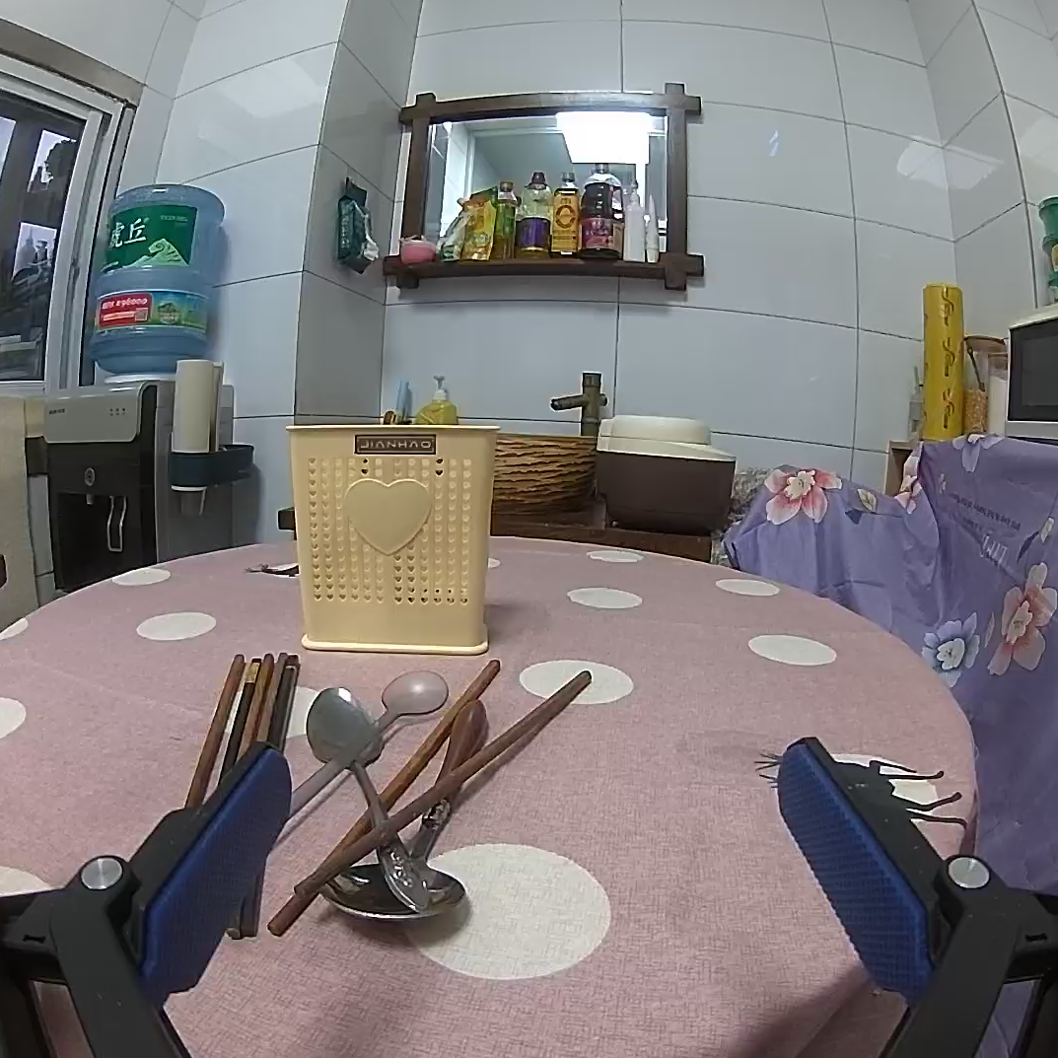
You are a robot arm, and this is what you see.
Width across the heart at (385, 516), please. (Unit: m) About 0.06 m.
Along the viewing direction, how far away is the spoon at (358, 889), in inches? Approximately 7 in.
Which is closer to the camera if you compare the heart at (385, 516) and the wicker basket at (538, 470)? Looks like the heart.
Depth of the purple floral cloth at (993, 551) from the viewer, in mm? Close to 774 mm.
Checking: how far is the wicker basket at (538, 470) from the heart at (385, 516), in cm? My estimate is 69 cm.
